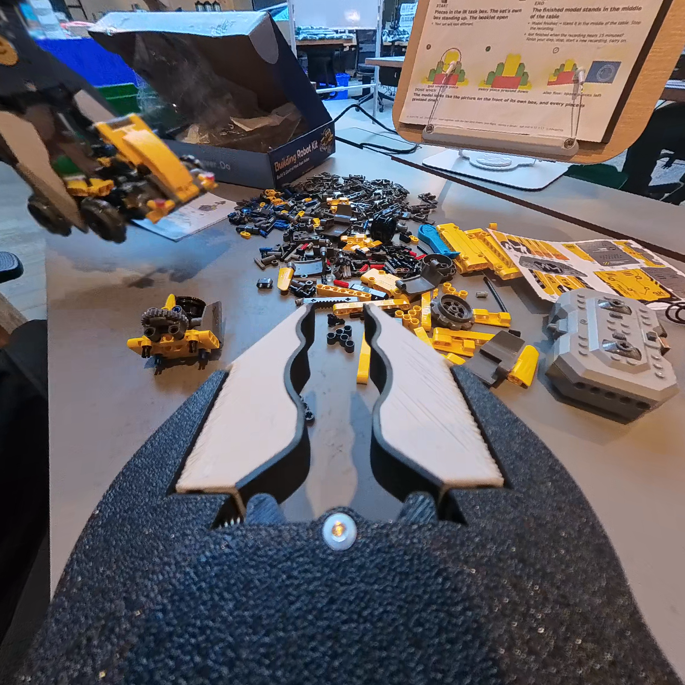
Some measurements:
Identify the one closer to the camera: the spot at [463, 134] or the spot at [431, 298].

The spot at [431, 298], it seems.

How distant is the spot at [121, 68] from the spot at [31, 643] (centimetres)?

Best guess: 114 centimetres.

What's the additional depth of the spot at [121, 68] compared with the spot at [469, 359] (centimetres)?

Something like 54 centimetres.

Is the spot at [321, 618] located more distant from the camera compared to the spot at [31, 643]?

no

